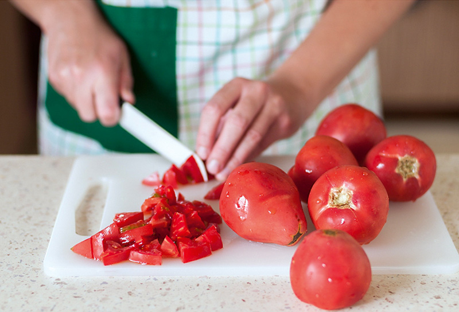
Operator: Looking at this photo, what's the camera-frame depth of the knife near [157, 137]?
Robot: Estimated at 0.856 m.
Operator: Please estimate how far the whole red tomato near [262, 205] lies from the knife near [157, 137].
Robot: Somewhere around 0.240 m.
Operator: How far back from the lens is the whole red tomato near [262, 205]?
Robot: The camera is 0.654 m from the whole red tomato near [262, 205].
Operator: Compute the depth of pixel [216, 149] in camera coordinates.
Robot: Depth: 0.815 m.
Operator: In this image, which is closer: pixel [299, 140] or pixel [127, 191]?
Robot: The nearer one is pixel [127, 191].
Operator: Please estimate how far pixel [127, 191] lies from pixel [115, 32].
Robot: Around 0.255 m.
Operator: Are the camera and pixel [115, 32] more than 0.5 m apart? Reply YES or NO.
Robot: YES
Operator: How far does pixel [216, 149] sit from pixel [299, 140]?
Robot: About 0.233 m apart.
